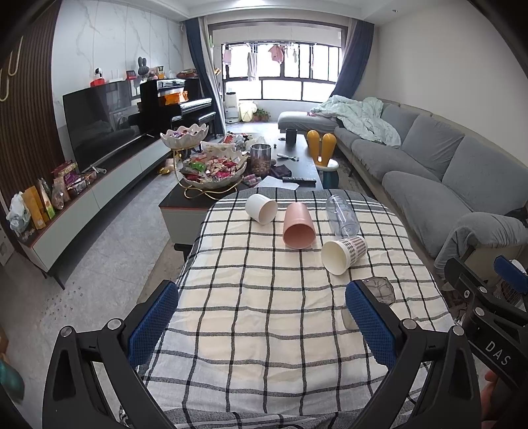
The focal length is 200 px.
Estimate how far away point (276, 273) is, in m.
0.415
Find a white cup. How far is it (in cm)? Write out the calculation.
Pixel: (261, 209)
Edge pixels: (246, 199), (275, 217)
Size in the image = sqrt((275 - 246)**2 + (217 - 199)**2) = 34 px
Real size ~ 8.9 cm
Distance = focal length * real size / size in the image = 200 * 8.9 / 34 = 52.4 cm
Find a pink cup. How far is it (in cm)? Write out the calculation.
Pixel: (298, 230)
Edge pixels: (283, 225), (313, 225)
Size in the image = 313 - 283 = 30 px
Real size ~ 6.7 cm
Distance = focal length * real size / size in the image = 200 * 6.7 / 30 = 44.7 cm
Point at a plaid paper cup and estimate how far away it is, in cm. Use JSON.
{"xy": [343, 254], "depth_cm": 37.2}
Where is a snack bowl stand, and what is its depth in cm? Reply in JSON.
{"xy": [211, 168], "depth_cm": 81.9}
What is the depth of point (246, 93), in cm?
413.3
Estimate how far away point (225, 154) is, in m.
0.917
